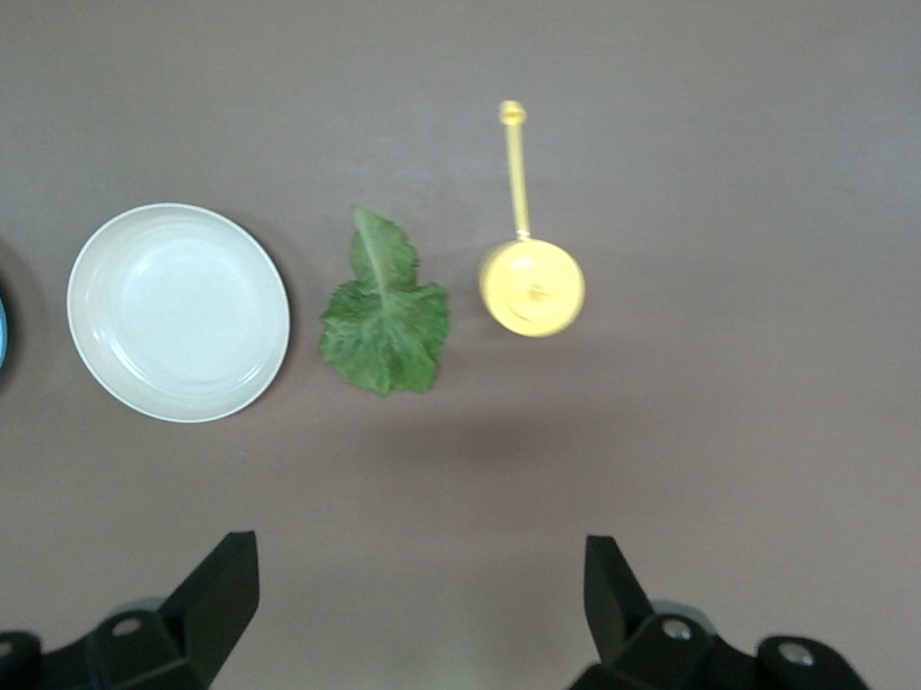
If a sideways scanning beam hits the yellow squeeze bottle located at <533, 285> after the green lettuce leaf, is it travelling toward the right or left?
right
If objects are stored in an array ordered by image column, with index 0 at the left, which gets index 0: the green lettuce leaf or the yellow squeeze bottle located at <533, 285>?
the green lettuce leaf
